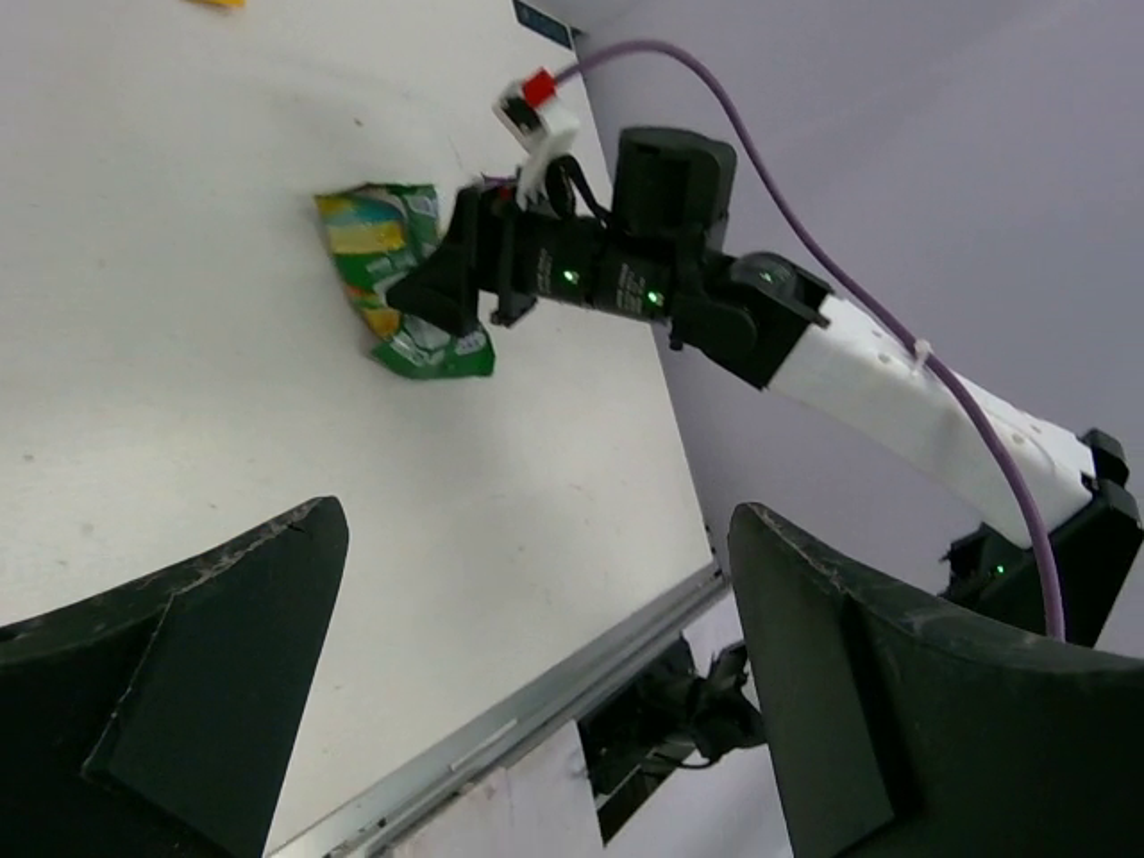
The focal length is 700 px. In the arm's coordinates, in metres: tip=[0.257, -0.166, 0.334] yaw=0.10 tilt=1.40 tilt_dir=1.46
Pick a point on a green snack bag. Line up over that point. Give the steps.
Green snack bag: at (383, 233)
Spot straight below the gripper: (36, 637)
Offset right in the picture ≈ 0.128 m
Offset up in the picture ≈ 0.298 m
Picture right, in the arm's axes = (cos(yaw), sin(yaw)) = (cos(0.10), sin(0.10)) = (0.995, 0.100)
Picture up, in the arm's axes = (-sin(yaw), cos(yaw)) = (-0.100, 0.995)
Move = offset right × picture right + offset up × picture up = 0.128 × (0.995, 0.100) + 0.298 × (-0.100, 0.995) = (0.098, 0.309) m
Goal = tip + move = (0.257, -0.166) + (0.098, 0.309) = (0.355, 0.143) m
Length of the move = √(0.098² + 0.309²) = 0.324 m
Lined up before the move (within 0.02 m)? 0.324 ≥ 0.02, so no
